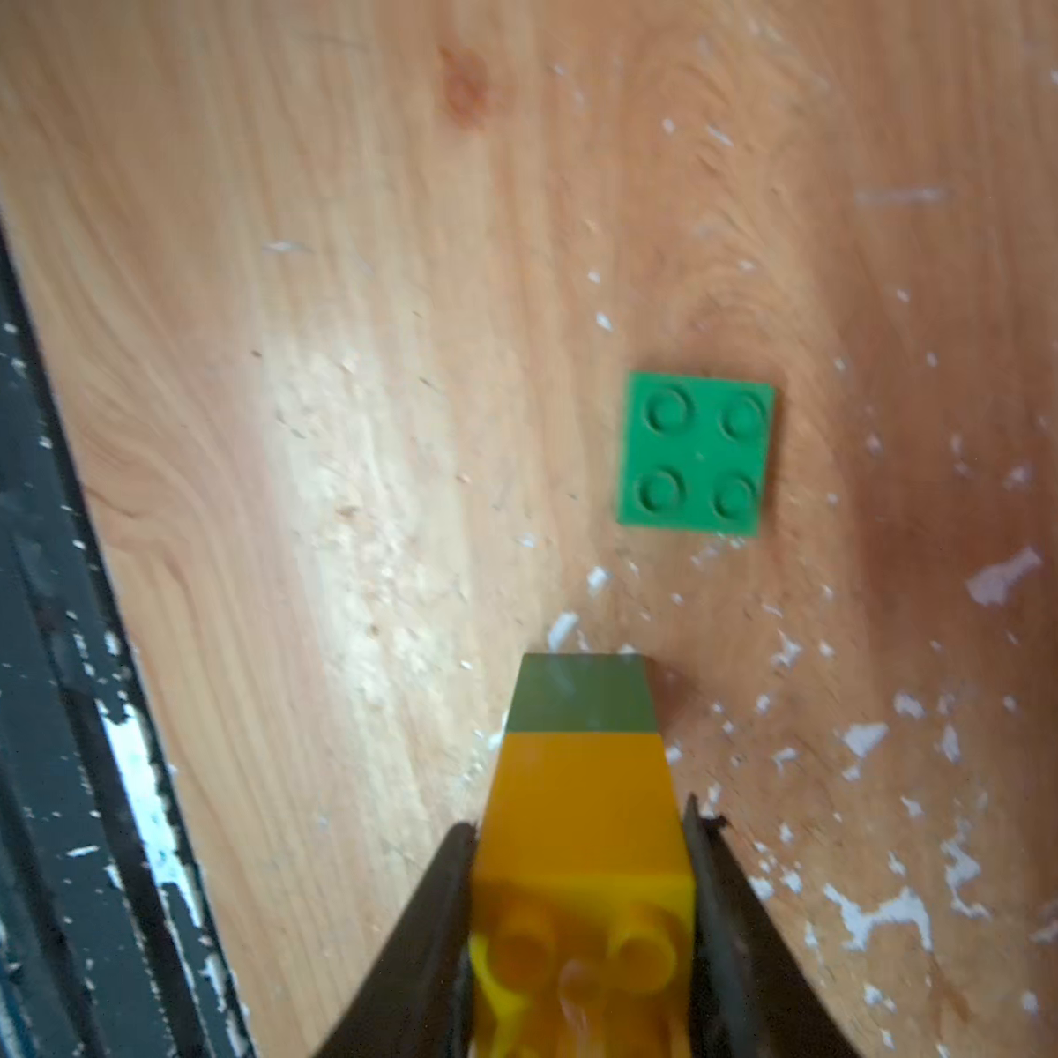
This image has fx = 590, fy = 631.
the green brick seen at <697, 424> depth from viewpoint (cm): 13
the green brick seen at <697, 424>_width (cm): 3
